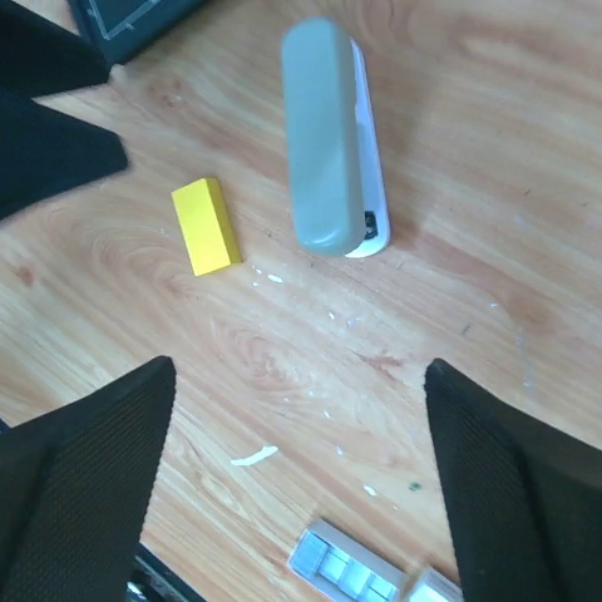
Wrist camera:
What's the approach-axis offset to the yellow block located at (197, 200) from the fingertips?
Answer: ~15.2 centimeters
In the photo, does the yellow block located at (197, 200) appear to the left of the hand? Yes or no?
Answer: yes
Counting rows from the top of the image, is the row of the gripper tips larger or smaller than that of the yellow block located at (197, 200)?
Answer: larger
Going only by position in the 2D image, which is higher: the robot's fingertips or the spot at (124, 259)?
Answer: the spot at (124, 259)
